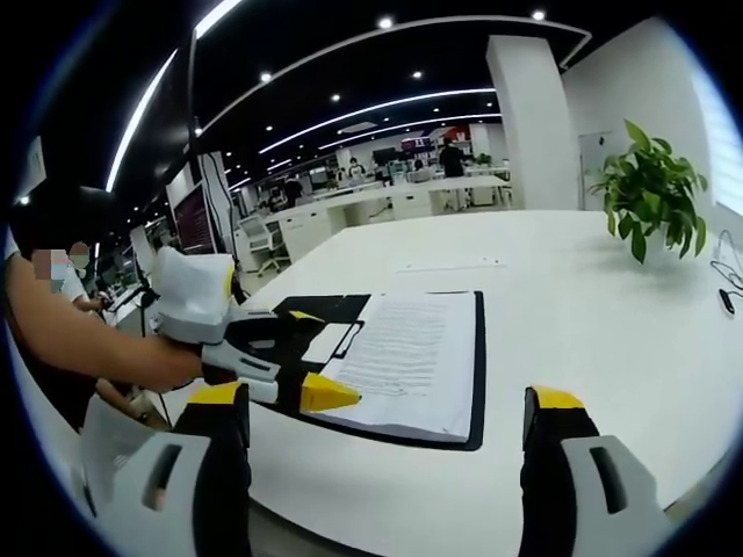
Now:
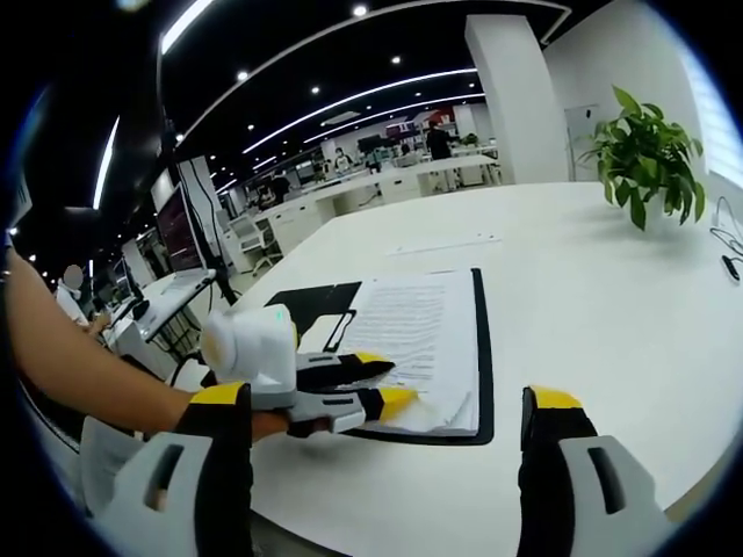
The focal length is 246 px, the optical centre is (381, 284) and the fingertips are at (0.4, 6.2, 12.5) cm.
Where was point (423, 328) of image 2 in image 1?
[425, 343]
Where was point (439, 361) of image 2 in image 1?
[438, 374]
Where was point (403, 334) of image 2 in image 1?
[406, 347]
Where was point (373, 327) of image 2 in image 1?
[378, 338]
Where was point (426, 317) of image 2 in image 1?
[429, 333]
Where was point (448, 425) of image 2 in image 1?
[445, 431]
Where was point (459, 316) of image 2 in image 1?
[459, 334]
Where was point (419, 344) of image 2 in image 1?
[421, 357]
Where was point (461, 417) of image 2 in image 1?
[456, 425]
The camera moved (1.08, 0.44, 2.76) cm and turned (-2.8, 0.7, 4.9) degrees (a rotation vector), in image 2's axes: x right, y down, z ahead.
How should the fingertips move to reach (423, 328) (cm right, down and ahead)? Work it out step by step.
In image 1: (425, 343)
Lens distortion: small
With the camera's turn undone = (425, 343) rotated by (2.8, -0.7, -4.9) degrees = (426, 327)
Parallax in x = 426 - 423 = 3 px, too small to triangulate
Depth by eye ≈ 32.3 cm
Right of the camera ≈ 5.7 cm
Down from the camera ≈ 6.0 cm
Offset = (right, down, depth) - fingertips = (5.7, 6.0, 32.3) - (0.4, 6.2, 12.5) = (5.3, -0.2, 19.8) cm
Is that point where the fingertips would close? no
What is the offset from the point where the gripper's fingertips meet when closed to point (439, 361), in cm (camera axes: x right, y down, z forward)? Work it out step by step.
In image 1: (438, 374)
Lens distortion: small
With the camera's turn undone = (438, 374) rotated by (2.8, -0.7, -4.9) degrees = (441, 355)
Parallax in y = 355 - 361 = -6 px, too small to triangulate
Depth by eye ≈ 26.5 cm
Right of the camera ≈ 6.7 cm
Down from the camera ≈ 8.8 cm
Offset = (right, down, depth) - fingertips = (6.7, 8.8, 26.5) - (0.4, 6.2, 12.5) = (6.3, 2.6, 14.0) cm
Is that point where the fingertips would close? no
